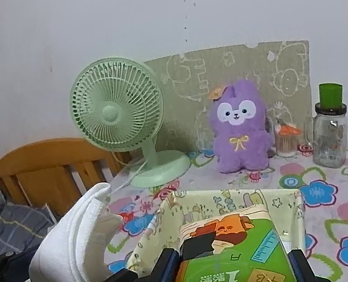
1. So is the purple plush toy at pixel column 241, row 132 further from the camera than 800 millimeters, would you say? True or false?
false
2. Checking: how far is the yellow patterned fabric box at pixel column 209, row 205 from my camera right now in millimetres? Digits only.
365
3. What's the depth to the spot at column 287, row 230 in millimetres? Digits only.
329
4. What's the depth of the spot at column 222, row 63 in this frame in millimetres? Digits only.
637
5. What's the as-the-crow-flies distance from the spot at column 261, row 230 to the wooden headboard at pixel column 51, row 171 in millimetres? Digits only.
1024
6. What distance separates the green tissue pack at pixel column 234, row 262 from the camera in millimetres? Digits only.
94
